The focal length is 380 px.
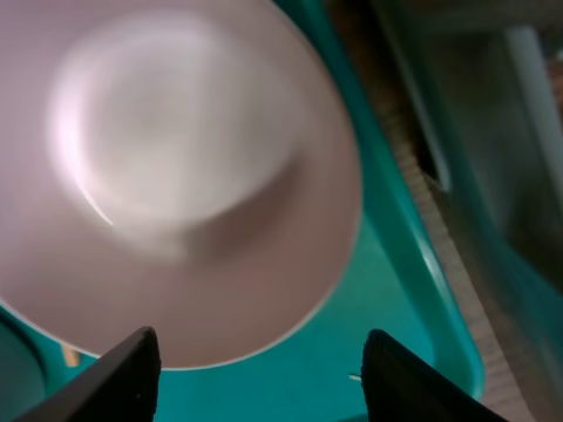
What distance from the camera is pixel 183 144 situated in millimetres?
136

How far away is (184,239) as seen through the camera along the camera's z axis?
14.8 centimetres

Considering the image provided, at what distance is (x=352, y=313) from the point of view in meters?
0.167

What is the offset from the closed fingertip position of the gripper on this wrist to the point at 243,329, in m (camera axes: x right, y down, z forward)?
(-0.007, 0.004, 0.028)

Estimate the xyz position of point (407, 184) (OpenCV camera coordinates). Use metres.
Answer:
(0.044, -0.009, 0.136)

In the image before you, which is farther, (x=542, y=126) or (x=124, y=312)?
(x=124, y=312)

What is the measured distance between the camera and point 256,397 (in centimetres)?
19.2

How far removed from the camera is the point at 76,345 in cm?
11.7

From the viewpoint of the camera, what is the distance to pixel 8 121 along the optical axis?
4.19 inches

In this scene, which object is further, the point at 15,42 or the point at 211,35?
the point at 211,35

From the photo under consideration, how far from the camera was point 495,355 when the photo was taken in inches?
6.66

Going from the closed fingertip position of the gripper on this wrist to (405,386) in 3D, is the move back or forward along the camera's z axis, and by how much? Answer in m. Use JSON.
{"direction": "back", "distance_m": 0.024}

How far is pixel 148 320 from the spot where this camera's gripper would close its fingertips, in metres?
0.053

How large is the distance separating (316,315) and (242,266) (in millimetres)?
49

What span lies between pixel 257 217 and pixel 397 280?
0.064 metres

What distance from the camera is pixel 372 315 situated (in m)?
0.167

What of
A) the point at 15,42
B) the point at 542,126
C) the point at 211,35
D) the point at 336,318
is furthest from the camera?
the point at 336,318

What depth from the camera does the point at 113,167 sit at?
13.3 cm

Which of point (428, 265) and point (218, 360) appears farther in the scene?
point (428, 265)

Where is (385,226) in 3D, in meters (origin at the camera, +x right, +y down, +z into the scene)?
(0.039, 0.006, 0.146)

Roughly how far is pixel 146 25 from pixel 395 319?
0.488 ft

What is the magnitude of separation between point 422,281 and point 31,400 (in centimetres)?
19.2

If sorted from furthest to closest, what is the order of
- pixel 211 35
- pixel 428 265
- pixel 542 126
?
pixel 428 265, pixel 211 35, pixel 542 126

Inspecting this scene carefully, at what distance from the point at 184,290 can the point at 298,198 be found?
55mm

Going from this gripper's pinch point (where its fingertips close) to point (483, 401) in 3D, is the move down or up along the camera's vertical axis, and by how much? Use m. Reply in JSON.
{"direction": "down", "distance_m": 0.055}

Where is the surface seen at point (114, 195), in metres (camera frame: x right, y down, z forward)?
(-0.061, -0.006, 0.135)

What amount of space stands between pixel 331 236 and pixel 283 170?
33 millimetres
